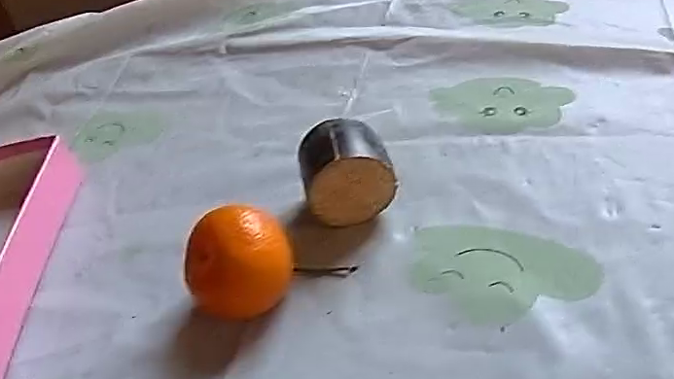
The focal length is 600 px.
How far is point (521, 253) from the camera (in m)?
0.211
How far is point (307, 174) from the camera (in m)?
0.224
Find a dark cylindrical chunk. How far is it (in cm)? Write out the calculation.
Pixel: (348, 173)
Edges: (337, 119), (358, 224)
Size in pixels = √((358 - 337)² + (224 - 119)²) = 107 px
True size ≈ 4.2 cm
Distance from the camera = focal length × true size / size in pixels = 600 × 4.2 / 107 = 23.6 cm
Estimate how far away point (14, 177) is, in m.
0.293
